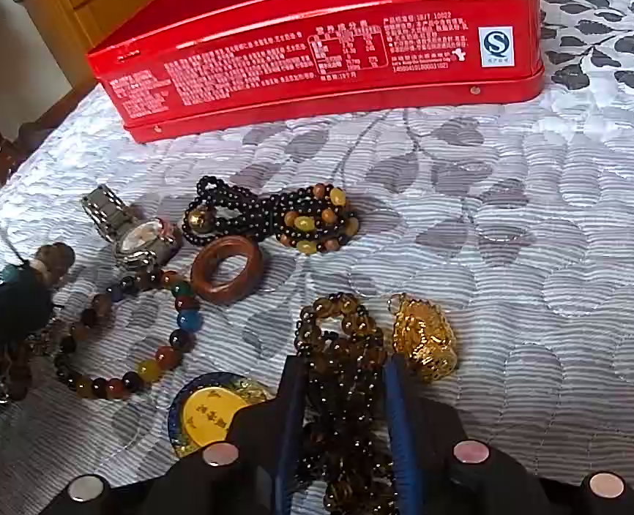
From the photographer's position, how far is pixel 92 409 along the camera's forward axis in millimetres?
148

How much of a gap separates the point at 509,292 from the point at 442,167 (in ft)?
0.214

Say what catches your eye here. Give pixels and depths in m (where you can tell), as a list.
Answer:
- red box (317, 48): 0.190 m
- brown ring (227, 271)
- dark amber bead string (342, 341)
- round yellow tin (207, 410): 0.129 m
- black bead string (266, 213)
- gold charm (423, 337): 0.122 m

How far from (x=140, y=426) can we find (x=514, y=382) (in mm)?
120

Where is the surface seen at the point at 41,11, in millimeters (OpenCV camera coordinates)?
(-1070, -928, 1291)

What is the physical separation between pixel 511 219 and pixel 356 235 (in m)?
0.056

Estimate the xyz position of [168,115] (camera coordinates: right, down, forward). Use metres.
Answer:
(-0.087, -0.082, 0.243)

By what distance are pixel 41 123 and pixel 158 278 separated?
1.872 m

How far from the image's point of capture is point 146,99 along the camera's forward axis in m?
0.236

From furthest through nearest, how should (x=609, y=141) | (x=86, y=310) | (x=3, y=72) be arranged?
(x=3, y=72), (x=86, y=310), (x=609, y=141)

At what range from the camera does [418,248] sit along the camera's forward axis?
0.492ft

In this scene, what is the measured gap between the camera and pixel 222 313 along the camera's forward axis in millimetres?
159

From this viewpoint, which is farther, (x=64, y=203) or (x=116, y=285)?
(x=64, y=203)

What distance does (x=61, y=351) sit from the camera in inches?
6.57

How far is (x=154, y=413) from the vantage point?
0.140m

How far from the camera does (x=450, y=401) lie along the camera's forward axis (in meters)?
0.115

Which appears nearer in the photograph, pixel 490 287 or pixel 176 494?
pixel 176 494

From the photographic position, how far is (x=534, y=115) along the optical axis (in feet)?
0.580
